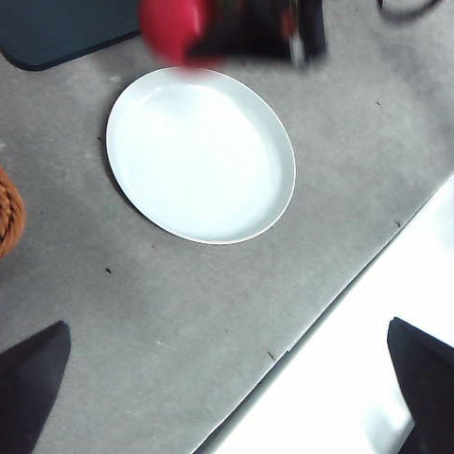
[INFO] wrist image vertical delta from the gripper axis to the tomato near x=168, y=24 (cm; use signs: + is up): 9.7
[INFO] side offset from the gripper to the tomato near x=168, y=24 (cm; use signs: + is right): -4.2
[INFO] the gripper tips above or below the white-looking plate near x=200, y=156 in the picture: below
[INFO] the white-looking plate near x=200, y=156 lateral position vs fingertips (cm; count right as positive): -3.1
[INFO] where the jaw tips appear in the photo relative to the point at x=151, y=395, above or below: above
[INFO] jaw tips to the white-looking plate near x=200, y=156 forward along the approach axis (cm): 31.5
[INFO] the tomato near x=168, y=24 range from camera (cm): 28.5
